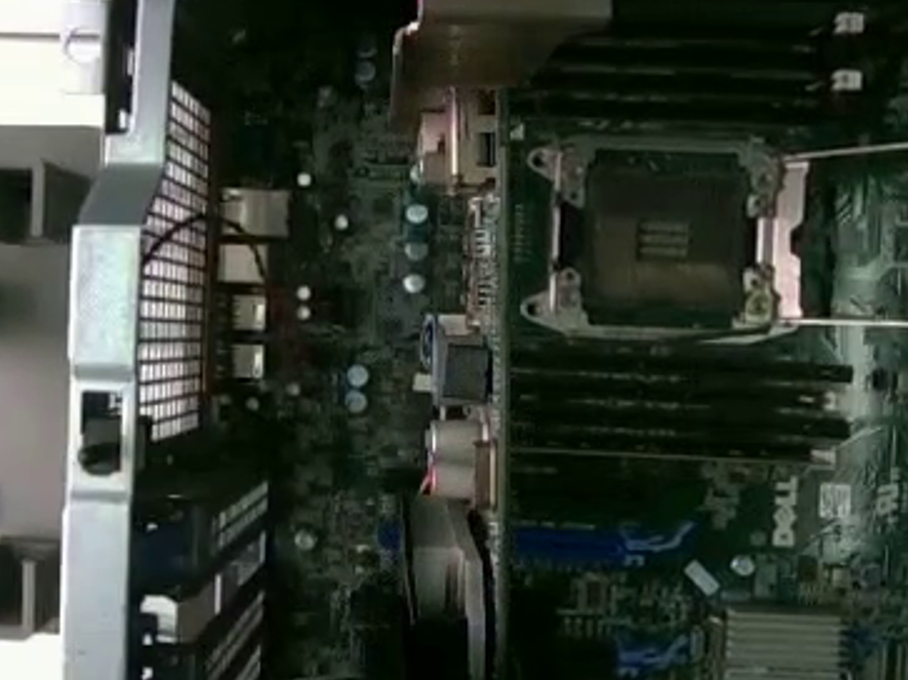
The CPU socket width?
8 centimetres
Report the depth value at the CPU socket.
37 centimetres
